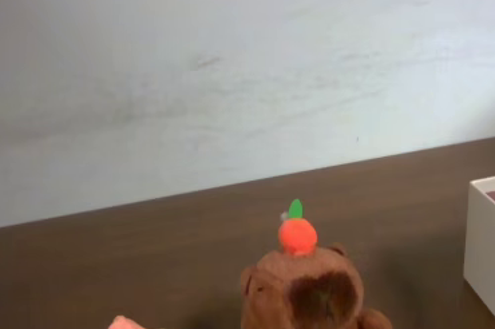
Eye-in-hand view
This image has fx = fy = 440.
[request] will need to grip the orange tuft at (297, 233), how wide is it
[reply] The orange tuft at (297, 233): about 2.1 cm.
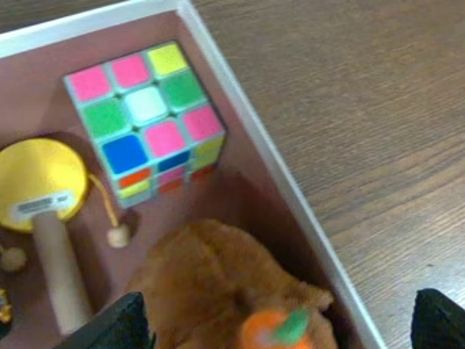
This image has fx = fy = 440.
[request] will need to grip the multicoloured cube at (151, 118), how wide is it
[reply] The multicoloured cube at (151, 118): about 5.5 cm.
